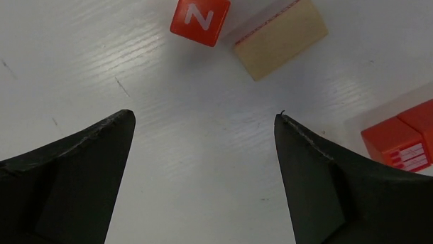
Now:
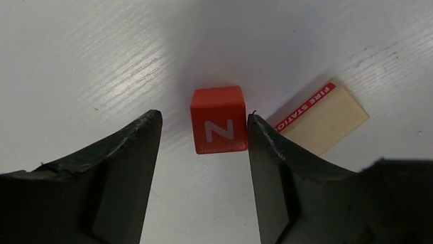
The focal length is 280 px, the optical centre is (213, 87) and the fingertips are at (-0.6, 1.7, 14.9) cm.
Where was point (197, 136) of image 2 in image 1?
[177, 16]
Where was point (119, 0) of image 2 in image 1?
out of view
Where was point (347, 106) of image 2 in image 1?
[310, 18]
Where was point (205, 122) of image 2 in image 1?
[190, 4]
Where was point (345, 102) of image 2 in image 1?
[308, 14]
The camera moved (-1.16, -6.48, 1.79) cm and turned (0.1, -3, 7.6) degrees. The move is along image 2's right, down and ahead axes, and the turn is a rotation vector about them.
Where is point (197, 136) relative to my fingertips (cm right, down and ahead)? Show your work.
Same point in image 1: (177, 16)
Lens distortion: small
Without the rotation = (177, 16) rotated by (-0.1, 3, -7.6) degrees = (183, 21)
Shift in y = 21 − 136 = -115 px
Pixels from centre = 21 − 87 = -66 px
Depth = (focal length × move down − pixels from centre × move ahead) ÷ shift = (280 × (-6.48) − (-66) × 1.79) ÷ (-115) = (-1814.4 − (-118.14)) ÷ (-115) = -1696.26 ÷ (-115) = 14.8 cm
Right of the camera = (x − centre x) × depth ÷ focal length = (197 − 213) × 14.8 ÷ 280 = -0.8 cm
Down from the camera = (y − centre y) × depth ÷ focal length = (136 − 87) × 14.8 ÷ 280 = 2.6 cm
From the fingertips = (right, down, depth) − fingertips = (-0.8, 2.6, 14.8) − (-0.6, 1.7, 14.9) = (-0.2, 0.9, -0.1) cm
If I closed now, would that point be between the fingertips? yes
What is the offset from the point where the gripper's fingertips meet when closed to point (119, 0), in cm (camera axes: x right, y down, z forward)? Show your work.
Same point in image 1: out of view, so can't triangulate
Depth by eye ≈ 16.0 cm
Right of the camera = (x − centre x) × depth ÷ focal length = (119 − 213) × 16.0 ÷ 280 = -5.4 cm
Down from the camera = (y − centre y) × depth ÷ focal length = (0 − 87) × 16.0 ÷ 280 = -5.0 cm
From the fingertips = (right, down, depth) − fingertips = (-5.4, -5.0, 16.0) − (-0.6, 1.7, 14.9) = (-4.8, -6.7, 1.1) cm
If I closed now, would that point be between the fingertips? no
